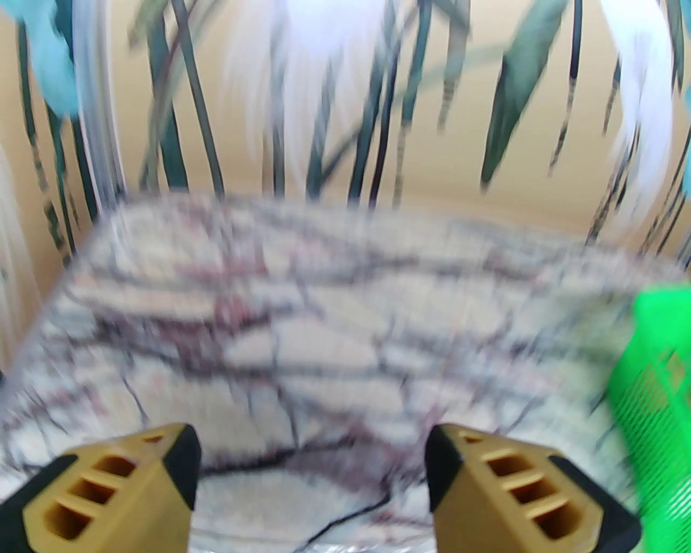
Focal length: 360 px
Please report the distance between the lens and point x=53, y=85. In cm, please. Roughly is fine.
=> Point x=53, y=85 sits about 28 centimeters away.
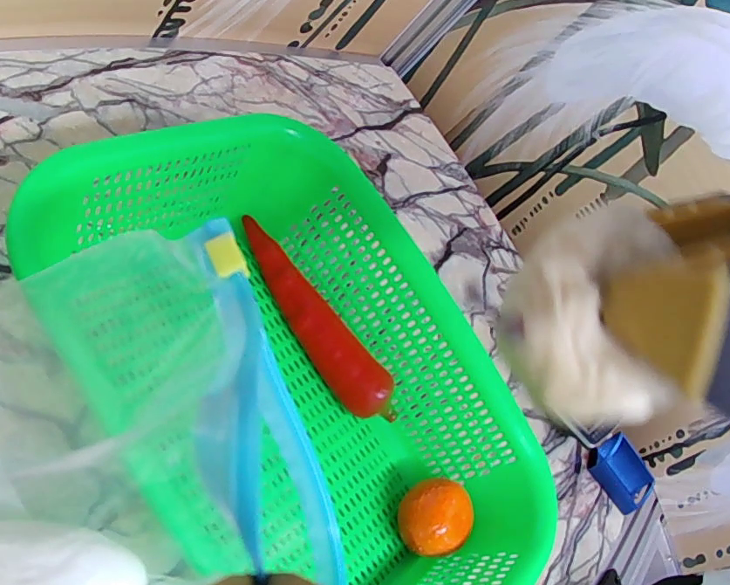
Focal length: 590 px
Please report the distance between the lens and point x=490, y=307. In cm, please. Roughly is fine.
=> Point x=490, y=307 sits about 65 centimeters away.
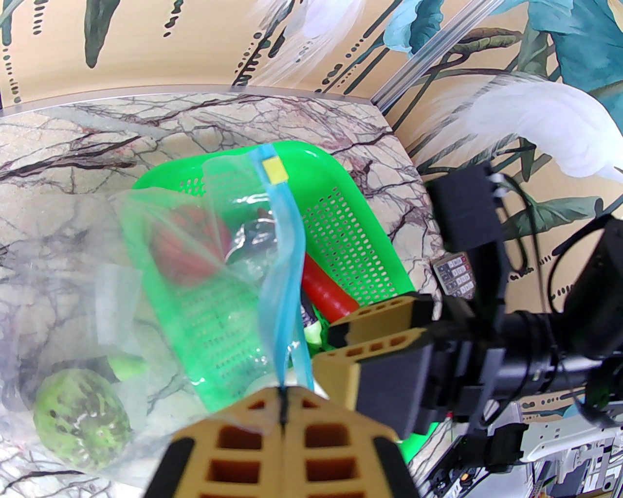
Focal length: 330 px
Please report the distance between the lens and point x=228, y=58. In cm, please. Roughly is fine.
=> Point x=228, y=58 sits about 46 centimeters away.
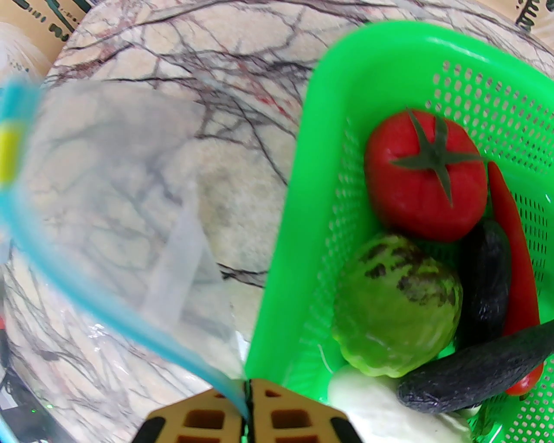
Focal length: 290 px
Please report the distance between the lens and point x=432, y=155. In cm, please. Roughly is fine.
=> Point x=432, y=155 sits about 12 centimeters away.
